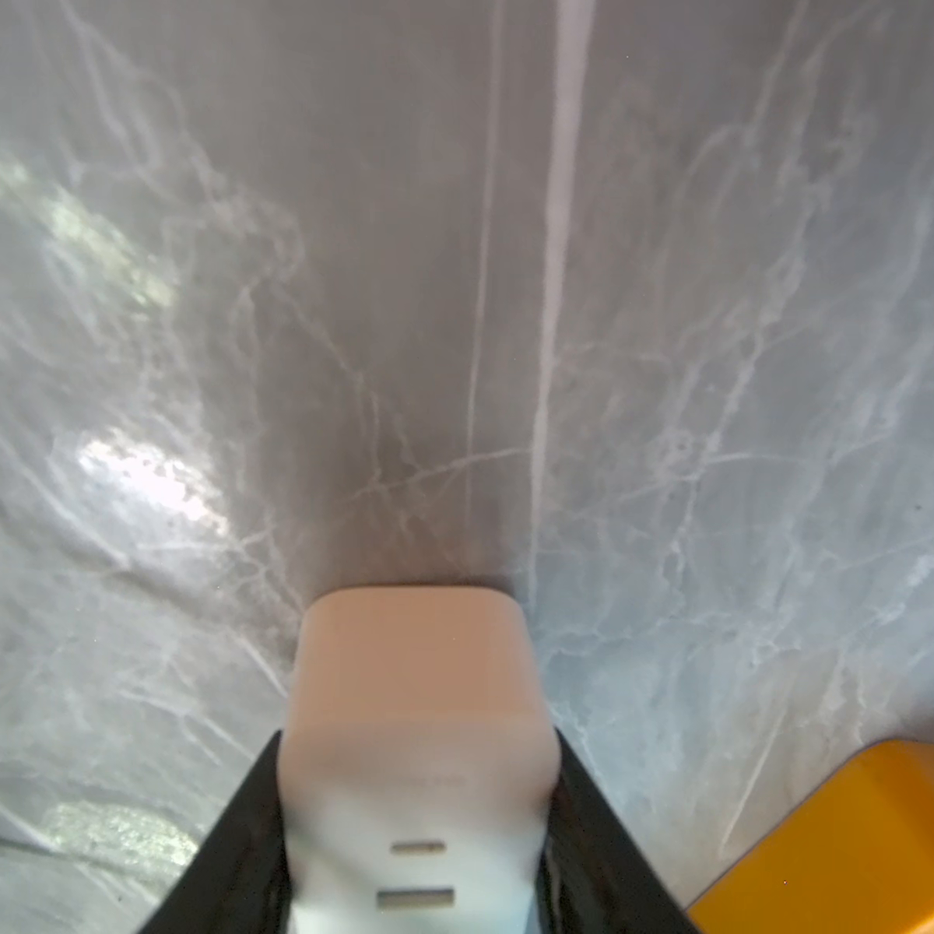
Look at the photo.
| the white power strip at [417, 686] in-plane TCP correction | Left 0.0 centimeters / up 2.9 centimeters. |
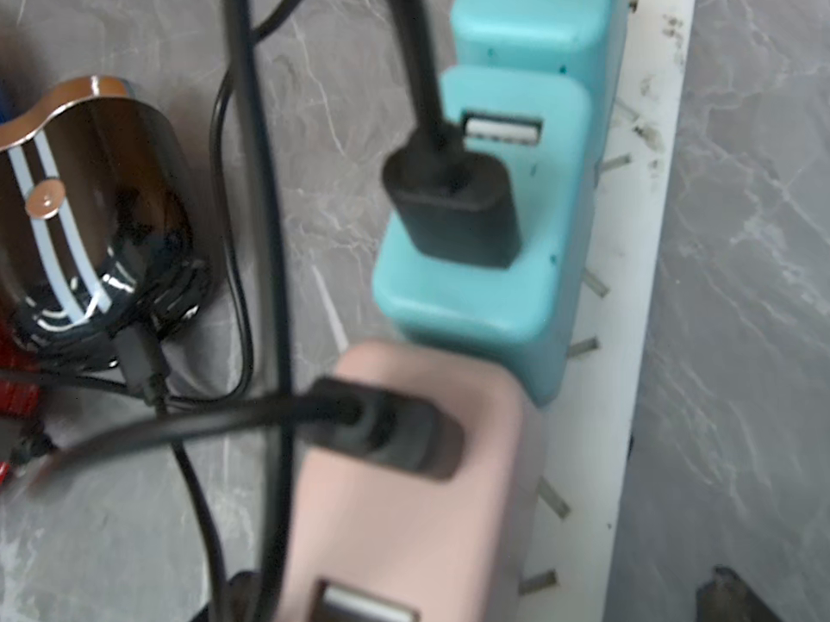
| the long white power strip at [650, 142] in-plane TCP correction | Right 3.7 centimeters / up 5.4 centimeters. |
